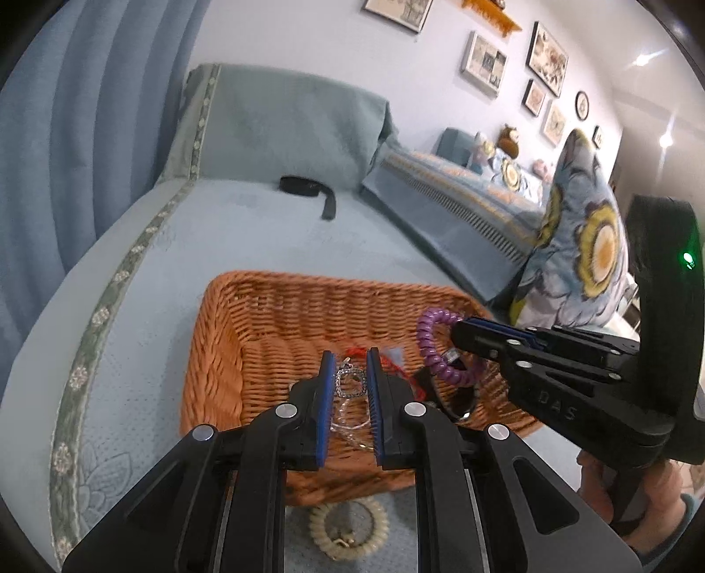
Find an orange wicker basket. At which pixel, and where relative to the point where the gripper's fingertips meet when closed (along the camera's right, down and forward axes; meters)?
(309, 282), offset (-0.040, -0.043, 0.121)

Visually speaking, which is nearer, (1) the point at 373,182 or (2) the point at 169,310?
(2) the point at 169,310

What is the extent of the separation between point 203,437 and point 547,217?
1.763 feet

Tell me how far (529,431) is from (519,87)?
1.908 m

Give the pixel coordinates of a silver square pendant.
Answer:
[350, 380]

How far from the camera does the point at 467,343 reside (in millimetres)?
157

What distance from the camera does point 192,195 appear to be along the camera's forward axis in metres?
0.596

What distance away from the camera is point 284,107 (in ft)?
2.572

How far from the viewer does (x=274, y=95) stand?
2.465 ft

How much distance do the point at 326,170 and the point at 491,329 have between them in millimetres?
933

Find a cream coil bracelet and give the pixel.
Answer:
(347, 529)

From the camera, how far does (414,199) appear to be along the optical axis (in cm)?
75.3

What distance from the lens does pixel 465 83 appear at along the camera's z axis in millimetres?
1031

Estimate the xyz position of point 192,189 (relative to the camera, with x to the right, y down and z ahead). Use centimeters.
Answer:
(-45.7, -29.1, 64.1)

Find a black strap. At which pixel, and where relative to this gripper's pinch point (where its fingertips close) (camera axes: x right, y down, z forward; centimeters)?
(309, 189), offset (-13.6, -36.0, 68.7)

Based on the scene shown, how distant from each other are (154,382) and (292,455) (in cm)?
19.4

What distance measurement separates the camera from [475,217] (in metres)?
0.557

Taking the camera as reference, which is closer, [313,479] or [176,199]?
[313,479]

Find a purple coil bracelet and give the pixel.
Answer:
(430, 349)

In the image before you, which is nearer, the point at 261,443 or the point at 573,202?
the point at 261,443

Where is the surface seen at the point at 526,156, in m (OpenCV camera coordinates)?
(1.217, -0.943, 1.429)

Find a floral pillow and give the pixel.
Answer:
[586,247]

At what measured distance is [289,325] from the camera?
25.8 centimetres
